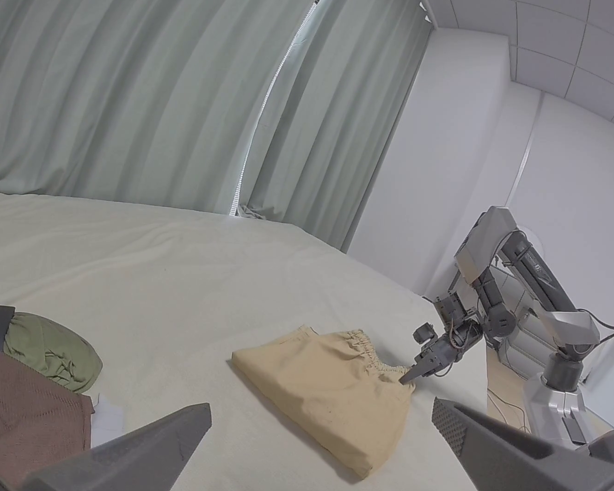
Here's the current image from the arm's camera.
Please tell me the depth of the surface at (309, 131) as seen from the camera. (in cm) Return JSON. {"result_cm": 155.3}
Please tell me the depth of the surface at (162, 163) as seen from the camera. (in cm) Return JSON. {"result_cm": 104.9}
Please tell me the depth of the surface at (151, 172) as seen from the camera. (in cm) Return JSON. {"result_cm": 102.9}
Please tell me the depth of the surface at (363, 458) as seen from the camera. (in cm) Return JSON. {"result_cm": 20.4}
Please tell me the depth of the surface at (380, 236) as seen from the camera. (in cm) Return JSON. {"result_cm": 231.7}
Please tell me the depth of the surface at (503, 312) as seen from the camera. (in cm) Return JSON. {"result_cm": 31.8}
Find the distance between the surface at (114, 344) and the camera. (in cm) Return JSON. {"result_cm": 27.0}
